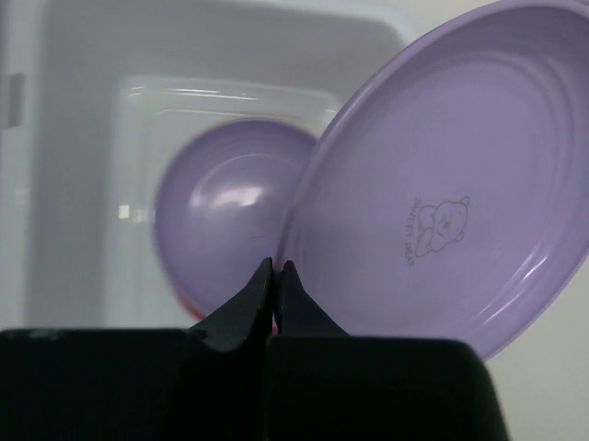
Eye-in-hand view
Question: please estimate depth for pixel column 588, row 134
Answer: 0.183 m

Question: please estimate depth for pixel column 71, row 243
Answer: 0.301 m

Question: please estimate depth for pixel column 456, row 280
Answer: 0.205 m

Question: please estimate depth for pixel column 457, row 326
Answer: 0.216 m

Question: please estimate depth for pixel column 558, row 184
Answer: 0.197 m

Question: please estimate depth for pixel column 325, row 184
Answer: 0.141 m

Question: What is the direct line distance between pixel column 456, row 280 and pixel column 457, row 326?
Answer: 0.033 m

